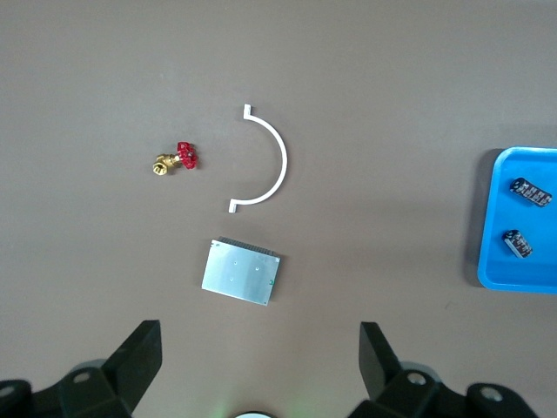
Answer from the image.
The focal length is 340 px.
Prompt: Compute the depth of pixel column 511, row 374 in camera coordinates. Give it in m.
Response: 0.680 m.

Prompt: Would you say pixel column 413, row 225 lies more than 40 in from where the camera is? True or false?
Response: False.

